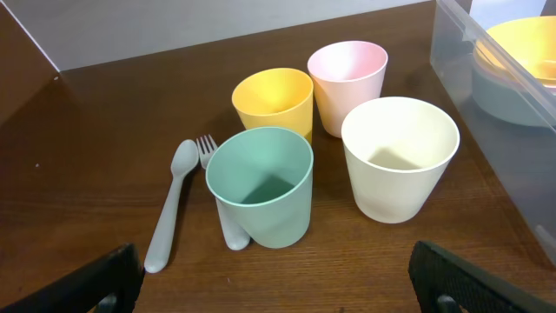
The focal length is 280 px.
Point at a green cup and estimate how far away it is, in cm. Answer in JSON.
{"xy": [259, 169], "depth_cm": 25.1}
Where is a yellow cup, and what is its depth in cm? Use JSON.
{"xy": [273, 94], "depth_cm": 29.8}
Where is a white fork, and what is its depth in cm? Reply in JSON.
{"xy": [236, 237], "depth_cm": 25.2}
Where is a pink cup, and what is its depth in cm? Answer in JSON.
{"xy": [346, 64], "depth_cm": 30.9}
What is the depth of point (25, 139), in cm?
45.3
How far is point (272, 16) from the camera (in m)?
0.550
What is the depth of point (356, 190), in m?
0.227
